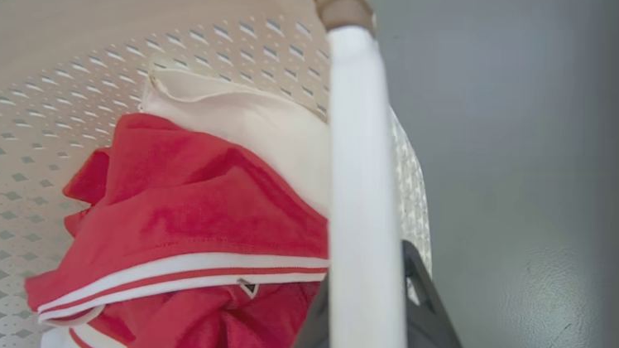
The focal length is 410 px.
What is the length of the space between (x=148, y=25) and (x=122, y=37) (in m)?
0.016

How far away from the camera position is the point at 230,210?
0.545 feet

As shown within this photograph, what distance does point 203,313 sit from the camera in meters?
0.156

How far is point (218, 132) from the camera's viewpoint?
7.49 inches

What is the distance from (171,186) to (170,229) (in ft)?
0.075

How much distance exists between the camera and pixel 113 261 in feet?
0.553

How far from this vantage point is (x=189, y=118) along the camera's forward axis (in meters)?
0.196

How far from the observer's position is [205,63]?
0.201 meters

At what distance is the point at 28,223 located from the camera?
247 millimetres

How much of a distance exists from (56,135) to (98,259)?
0.335 feet

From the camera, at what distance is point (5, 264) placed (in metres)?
0.238

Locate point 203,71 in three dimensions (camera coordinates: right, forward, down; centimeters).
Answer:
(-4.9, 20.4, -4.7)

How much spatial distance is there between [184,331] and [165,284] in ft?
0.063

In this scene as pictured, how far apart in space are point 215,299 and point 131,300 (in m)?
0.038

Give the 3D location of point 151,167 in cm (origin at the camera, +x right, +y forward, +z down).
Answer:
(-6.9, 18.8, -0.2)

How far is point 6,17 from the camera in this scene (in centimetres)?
18.4

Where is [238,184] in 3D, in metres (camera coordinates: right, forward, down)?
(-0.028, 0.171, 0.005)

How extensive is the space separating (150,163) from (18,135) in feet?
0.316
